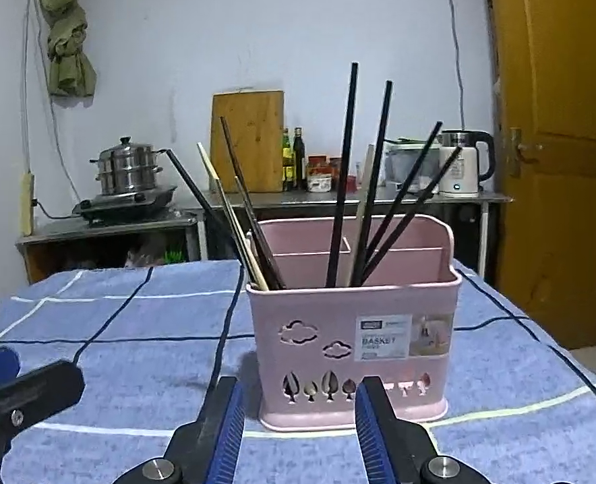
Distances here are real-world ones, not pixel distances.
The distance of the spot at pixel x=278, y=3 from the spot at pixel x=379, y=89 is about 0.60 m.
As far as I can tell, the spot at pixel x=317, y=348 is 0.27 m from the camera.
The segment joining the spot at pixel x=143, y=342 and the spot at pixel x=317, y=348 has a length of 0.24 m.
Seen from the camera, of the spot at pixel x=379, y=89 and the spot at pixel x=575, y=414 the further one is the spot at pixel x=379, y=89.
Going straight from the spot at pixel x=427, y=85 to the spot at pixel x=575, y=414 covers 1.72 m.
